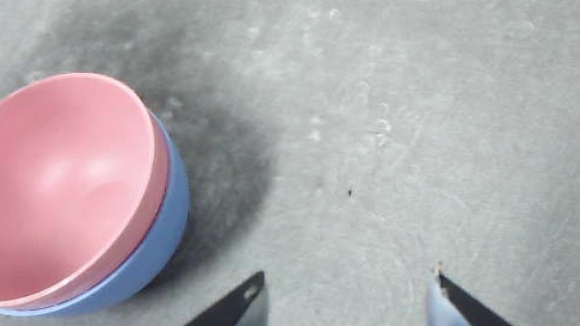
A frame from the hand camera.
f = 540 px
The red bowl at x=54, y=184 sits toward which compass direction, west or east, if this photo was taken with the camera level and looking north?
West.
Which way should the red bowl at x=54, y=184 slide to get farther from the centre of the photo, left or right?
Left.
